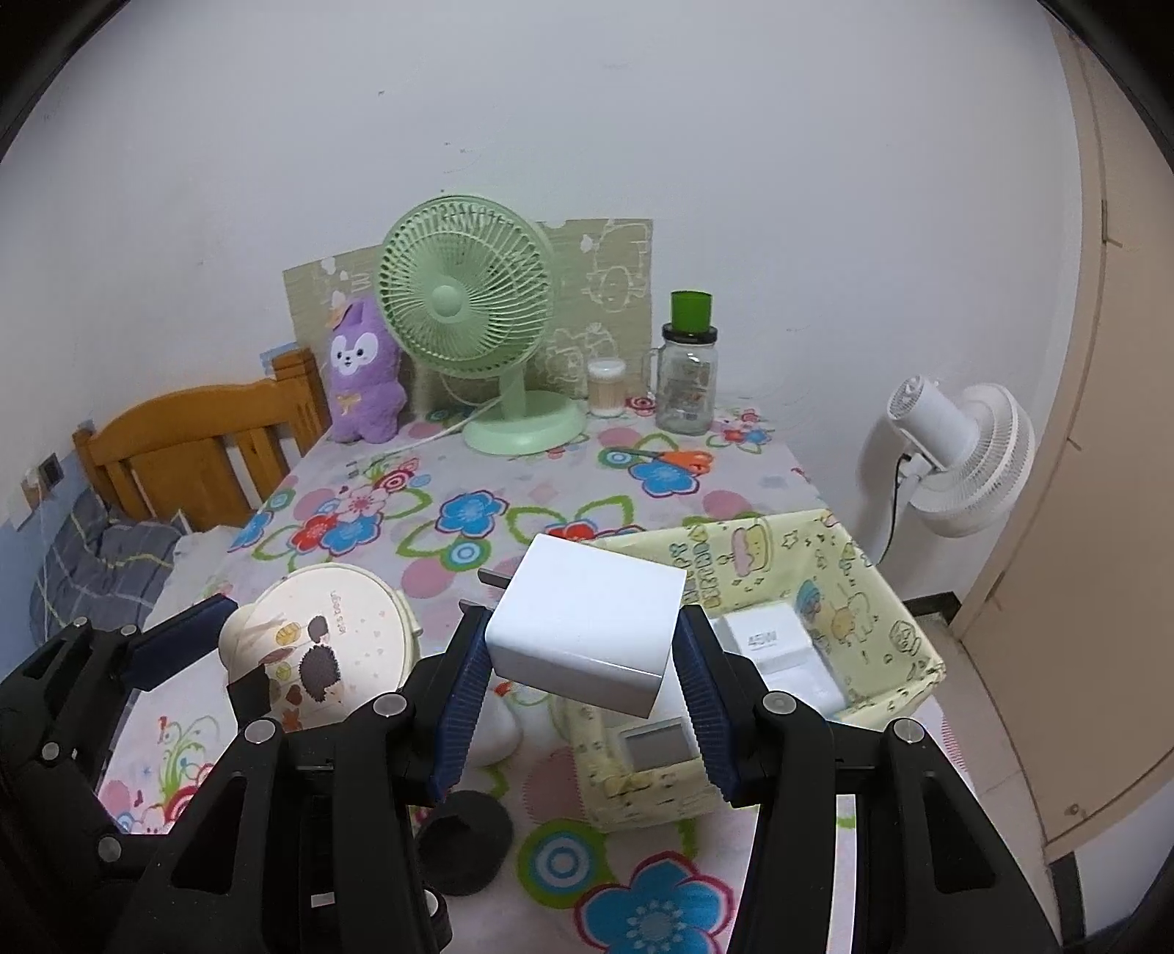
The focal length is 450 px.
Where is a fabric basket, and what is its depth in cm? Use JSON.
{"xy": [866, 587], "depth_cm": 24.0}
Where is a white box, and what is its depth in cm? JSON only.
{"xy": [771, 643], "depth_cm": 27.5}
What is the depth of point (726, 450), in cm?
55.6
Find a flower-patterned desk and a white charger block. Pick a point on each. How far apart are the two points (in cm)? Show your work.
Flower-patterned desk: at (469, 514), depth ≈ 47.0 cm
White charger block: at (587, 624), depth ≈ 10.9 cm
Gap across the image ≈ 12.3 cm
Depth gap = 47.0 - 10.9 = 36.1 cm
Straight-line distance = √(gap across the image² + depth gap²) = √(12.3² + 36.1²) = 38.1 cm
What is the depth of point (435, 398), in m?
0.701
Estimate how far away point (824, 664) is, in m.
0.284
